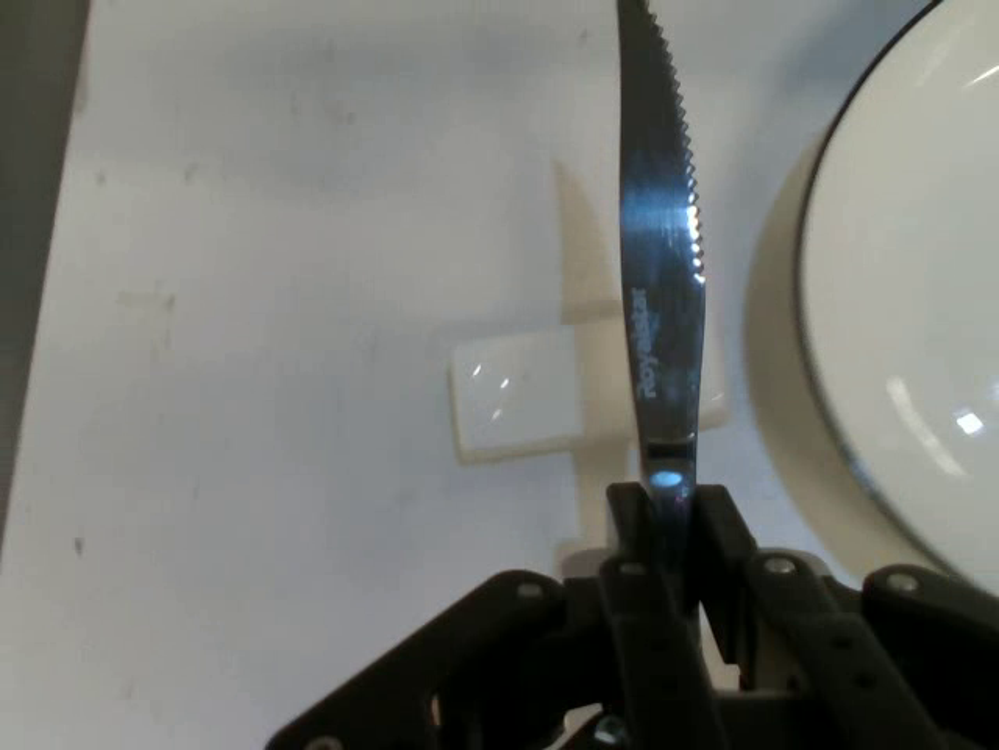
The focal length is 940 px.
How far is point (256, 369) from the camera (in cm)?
29.1
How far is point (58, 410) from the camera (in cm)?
30.0
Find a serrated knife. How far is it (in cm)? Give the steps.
Location: (661, 230)
Endpoints: (624, 286), (705, 281)
Size in pixels = sqrt((705 - 624)**2 + (286 - 281)**2) = 81 px
Actual size ~ 1.4 cm
Depth = focal length * actual size / size in pixels = 940 * 1.4 / 81 = 16.2 cm
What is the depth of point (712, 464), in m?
0.262
